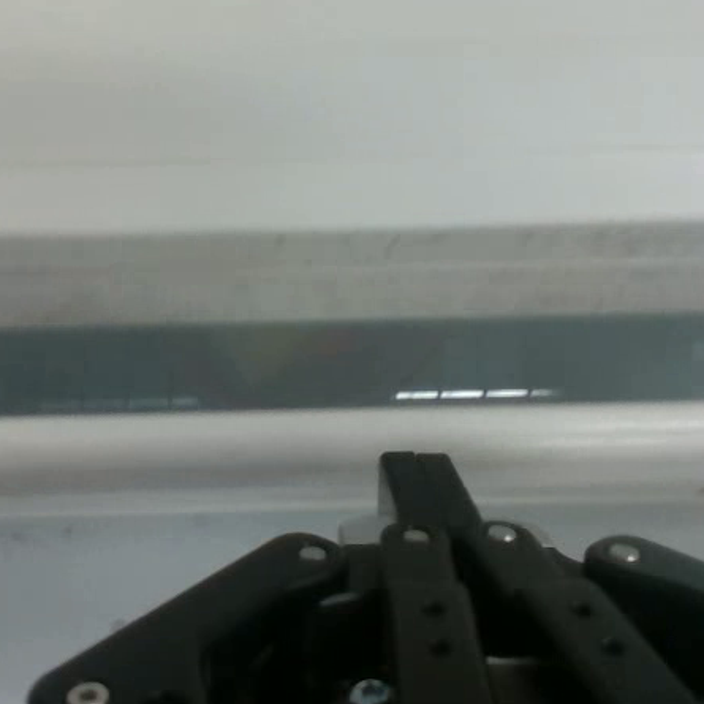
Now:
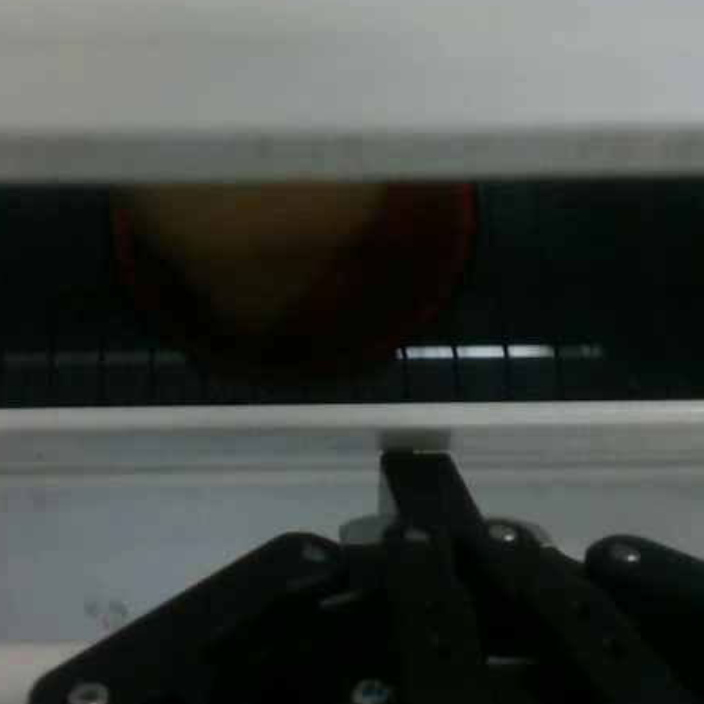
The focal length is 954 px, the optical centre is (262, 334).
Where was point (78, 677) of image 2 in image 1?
on the gripper
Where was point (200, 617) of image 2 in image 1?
on the gripper
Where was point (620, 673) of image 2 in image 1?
on the gripper
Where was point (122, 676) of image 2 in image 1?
on the gripper
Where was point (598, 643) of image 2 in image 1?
on the gripper
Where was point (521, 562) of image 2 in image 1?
on the gripper
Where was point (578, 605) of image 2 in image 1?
on the gripper
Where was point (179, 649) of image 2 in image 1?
on the gripper
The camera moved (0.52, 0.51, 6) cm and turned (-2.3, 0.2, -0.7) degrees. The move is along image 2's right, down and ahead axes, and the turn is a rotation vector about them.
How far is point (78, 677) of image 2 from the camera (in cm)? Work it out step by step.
Match in image 1: it moves with the camera, so can't triangulate
Estimated depth ≈ 10.4 cm
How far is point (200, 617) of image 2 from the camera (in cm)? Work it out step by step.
Match in image 1: it moves with the camera, so can't triangulate
Estimated depth ≈ 11.6 cm
